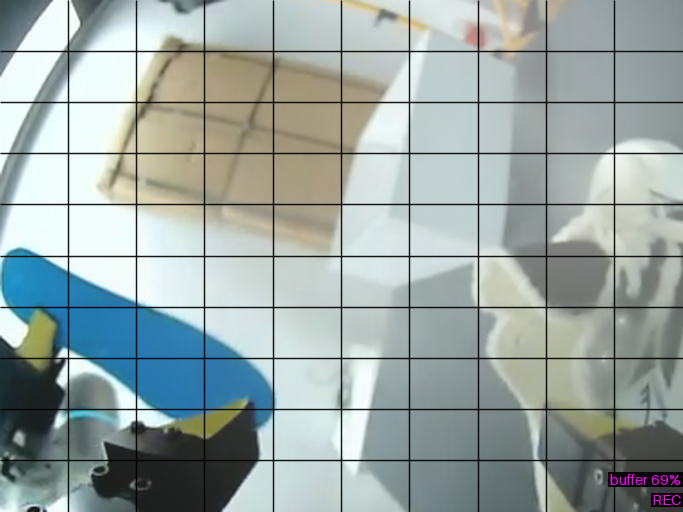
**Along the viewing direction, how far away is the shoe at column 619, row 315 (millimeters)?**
Roughly 141 mm from the viewpoint.

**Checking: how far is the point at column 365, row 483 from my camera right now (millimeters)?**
1526 mm, roughly.

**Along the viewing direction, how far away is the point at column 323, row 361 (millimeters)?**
About 1583 mm from the camera.

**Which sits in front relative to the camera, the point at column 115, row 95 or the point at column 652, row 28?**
The point at column 652, row 28 is the nearer one.

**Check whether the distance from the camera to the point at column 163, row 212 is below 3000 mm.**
Yes.

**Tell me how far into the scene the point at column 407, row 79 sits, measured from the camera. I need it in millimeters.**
Estimated at 570 mm.

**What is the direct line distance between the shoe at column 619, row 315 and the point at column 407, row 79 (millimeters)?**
roughly 532 mm

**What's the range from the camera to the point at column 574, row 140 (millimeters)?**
I'd estimate 319 mm.

